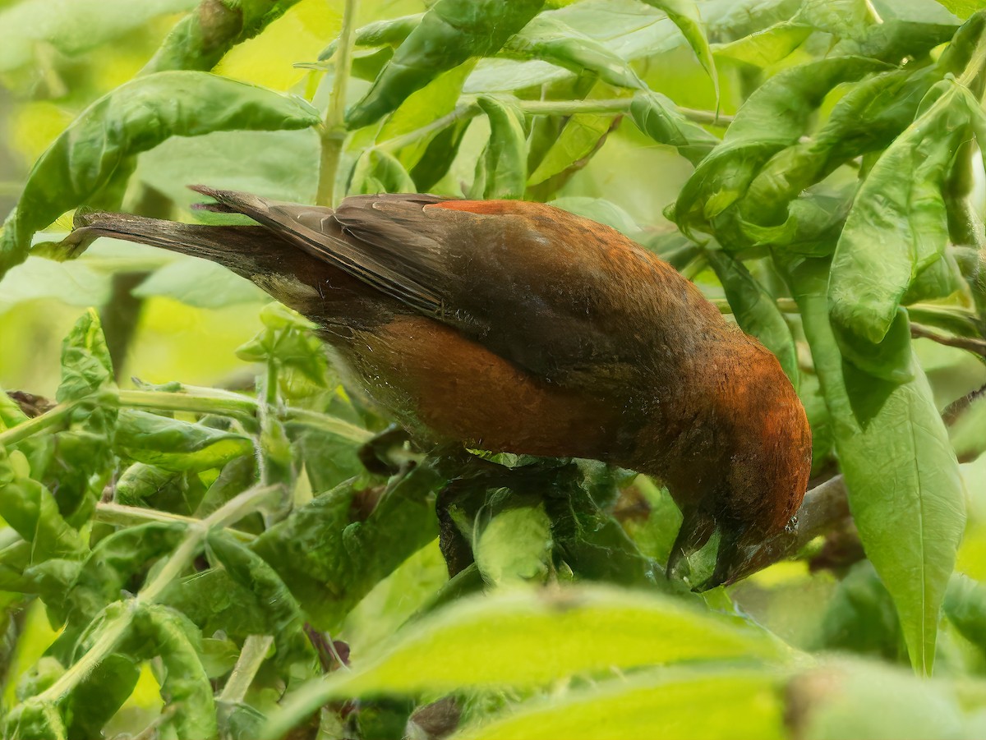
- Need the bigger of the broad green leaf at <888, 469> and the bird at <529, 345>.
- The bird.
- narrower than 4 centimetres, the bird at <529, 345>?
- Nope.
- Not the pixel distance, the real one: how far is the broad green leaf at <888, 469> from the plant stem at <154, 588>?
- Roughly 13.8 centimetres.
- Estimate the plant stem at <154, 588>'s real width, not how big it looks in the image.
- Roughly 0.3 centimetres.
- Which has the larger distance to the camera, the bird at <529, 345> or the broad green leaf at <888, 469>?
- The bird.
